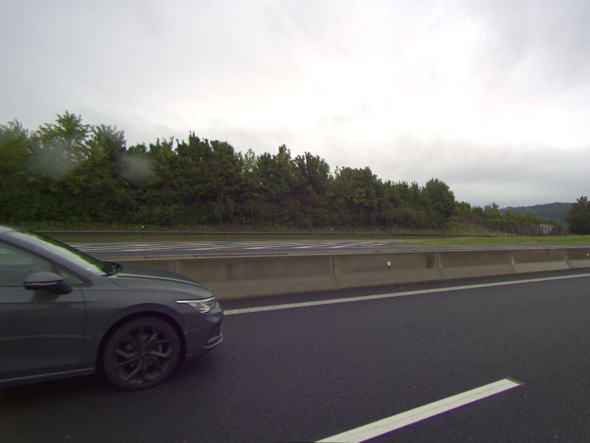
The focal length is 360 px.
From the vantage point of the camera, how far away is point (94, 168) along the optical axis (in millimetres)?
38779

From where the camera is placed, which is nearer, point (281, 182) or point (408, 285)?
point (408, 285)

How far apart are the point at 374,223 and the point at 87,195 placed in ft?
139

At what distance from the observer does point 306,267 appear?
8051mm

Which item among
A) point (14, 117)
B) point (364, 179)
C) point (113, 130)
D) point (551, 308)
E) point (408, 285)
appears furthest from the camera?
point (364, 179)

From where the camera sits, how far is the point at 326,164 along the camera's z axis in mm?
58096

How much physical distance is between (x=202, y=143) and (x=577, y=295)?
42029 millimetres

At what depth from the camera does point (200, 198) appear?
4410cm

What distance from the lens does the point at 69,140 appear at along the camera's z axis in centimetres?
3672

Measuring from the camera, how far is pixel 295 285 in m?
7.80

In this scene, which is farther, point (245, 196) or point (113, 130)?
point (245, 196)

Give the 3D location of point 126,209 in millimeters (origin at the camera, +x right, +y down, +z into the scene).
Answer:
(-17178, -1203, 38084)

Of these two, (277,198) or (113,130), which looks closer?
(113,130)

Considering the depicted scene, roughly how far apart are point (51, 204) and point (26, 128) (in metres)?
16.3

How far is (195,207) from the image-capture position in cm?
4230

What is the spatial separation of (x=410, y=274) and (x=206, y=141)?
39.2 meters

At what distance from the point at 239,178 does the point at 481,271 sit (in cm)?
3872

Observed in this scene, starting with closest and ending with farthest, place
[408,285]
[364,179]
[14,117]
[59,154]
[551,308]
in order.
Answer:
1. [551,308]
2. [408,285]
3. [59,154]
4. [14,117]
5. [364,179]

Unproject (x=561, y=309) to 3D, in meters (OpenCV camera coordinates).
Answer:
(4.83, 1.54, 6.32)

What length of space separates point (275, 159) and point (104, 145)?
66.9ft

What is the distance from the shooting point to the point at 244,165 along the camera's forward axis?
1852 inches

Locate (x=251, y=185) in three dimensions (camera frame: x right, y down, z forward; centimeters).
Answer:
(-565, -454, 4770)

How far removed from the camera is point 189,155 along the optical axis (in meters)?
43.0
